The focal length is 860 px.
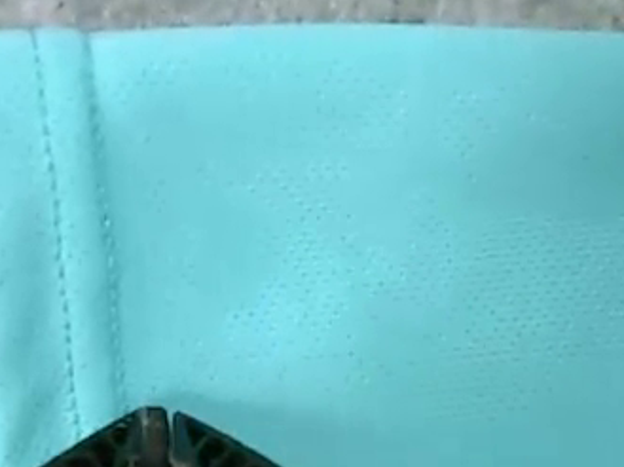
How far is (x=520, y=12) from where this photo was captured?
0.452ft

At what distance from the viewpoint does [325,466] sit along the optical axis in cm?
12.6

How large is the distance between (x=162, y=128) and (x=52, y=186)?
0.018 m

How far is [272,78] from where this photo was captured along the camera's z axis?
0.125 m

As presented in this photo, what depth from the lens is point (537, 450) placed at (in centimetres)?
13.2

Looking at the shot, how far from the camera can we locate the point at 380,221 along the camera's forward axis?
12.9 cm

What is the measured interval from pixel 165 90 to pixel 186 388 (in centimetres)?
4.3

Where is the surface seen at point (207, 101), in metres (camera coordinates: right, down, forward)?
(-0.015, -0.019, 0.123)

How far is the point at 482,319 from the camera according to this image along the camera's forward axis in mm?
131

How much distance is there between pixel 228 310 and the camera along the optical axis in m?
0.125

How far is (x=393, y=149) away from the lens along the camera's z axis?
5.08 inches

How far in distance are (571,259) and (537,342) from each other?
0.044ft

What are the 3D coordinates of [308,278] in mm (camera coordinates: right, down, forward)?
(-1, 7, 127)

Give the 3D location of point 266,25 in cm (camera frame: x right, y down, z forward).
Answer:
(-0.7, -3.0, 12.8)

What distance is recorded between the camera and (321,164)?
0.417 ft

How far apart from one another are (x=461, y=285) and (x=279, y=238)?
28 mm

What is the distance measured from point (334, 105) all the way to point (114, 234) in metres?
0.037

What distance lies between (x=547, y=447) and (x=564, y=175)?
0.040m
